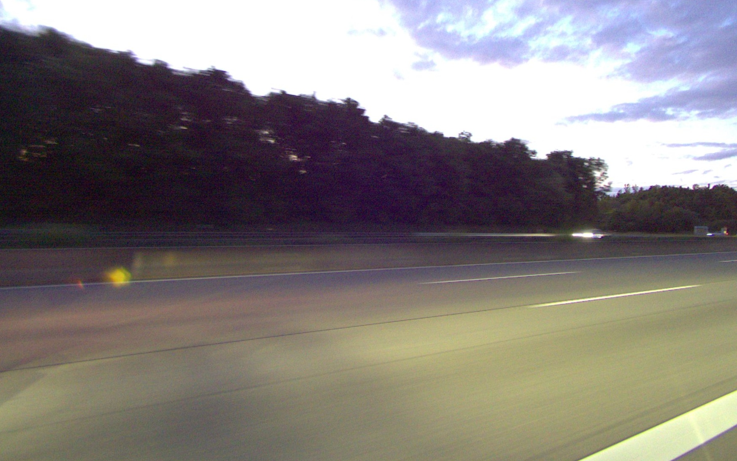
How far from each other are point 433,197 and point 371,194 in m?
9.04

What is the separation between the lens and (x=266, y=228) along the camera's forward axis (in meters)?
37.7

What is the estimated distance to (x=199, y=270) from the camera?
12243mm

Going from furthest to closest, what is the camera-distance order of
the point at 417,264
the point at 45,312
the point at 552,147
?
the point at 552,147 → the point at 417,264 → the point at 45,312

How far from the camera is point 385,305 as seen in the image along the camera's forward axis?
784 centimetres

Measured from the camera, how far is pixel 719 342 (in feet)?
18.2

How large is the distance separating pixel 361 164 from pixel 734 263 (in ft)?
95.2

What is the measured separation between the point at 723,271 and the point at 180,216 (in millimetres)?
35221

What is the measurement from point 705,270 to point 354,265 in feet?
42.5

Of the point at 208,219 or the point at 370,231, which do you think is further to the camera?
the point at 370,231

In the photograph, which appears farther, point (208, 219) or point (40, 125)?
point (208, 219)

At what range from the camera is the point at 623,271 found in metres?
14.6

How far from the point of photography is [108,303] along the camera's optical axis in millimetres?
7881

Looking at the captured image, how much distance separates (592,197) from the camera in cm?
7166

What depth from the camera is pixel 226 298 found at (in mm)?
8511

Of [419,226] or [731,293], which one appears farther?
[419,226]

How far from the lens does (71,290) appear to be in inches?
368

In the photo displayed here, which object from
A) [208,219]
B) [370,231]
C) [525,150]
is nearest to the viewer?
[208,219]

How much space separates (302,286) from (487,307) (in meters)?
4.59

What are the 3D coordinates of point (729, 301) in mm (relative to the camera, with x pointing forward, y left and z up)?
(8644, -7699, -1448)

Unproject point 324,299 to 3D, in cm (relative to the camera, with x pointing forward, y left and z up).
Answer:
(848, 88, -134)

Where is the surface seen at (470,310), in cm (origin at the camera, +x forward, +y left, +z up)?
(750, -185, -139)

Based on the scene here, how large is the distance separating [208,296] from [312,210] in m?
32.4
